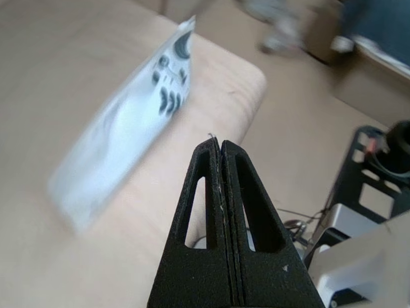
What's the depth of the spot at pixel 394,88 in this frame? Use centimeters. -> 137.6 centimeters
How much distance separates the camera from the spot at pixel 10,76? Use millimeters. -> 377 millimeters
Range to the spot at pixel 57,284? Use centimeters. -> 27.3 centimeters
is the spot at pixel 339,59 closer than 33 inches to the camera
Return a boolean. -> False
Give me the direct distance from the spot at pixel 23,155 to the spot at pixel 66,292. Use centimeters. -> 15.2 centimeters
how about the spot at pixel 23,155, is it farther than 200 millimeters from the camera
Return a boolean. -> True
